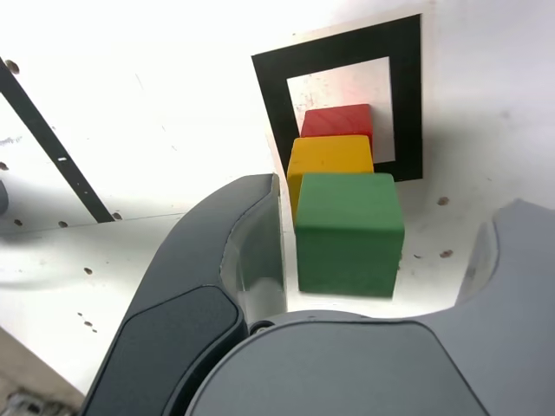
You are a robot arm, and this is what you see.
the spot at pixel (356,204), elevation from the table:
0.12 m
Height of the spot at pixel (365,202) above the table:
0.12 m
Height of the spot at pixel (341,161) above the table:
0.07 m
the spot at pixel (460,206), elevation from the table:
0.00 m
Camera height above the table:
0.22 m
